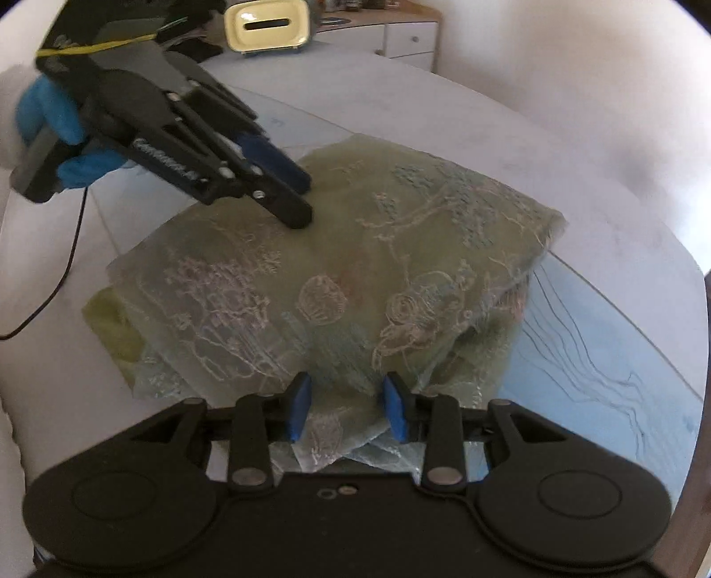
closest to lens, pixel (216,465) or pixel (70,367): Pixel (216,465)
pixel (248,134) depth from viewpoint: 21 cm
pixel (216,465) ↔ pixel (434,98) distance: 52 cm
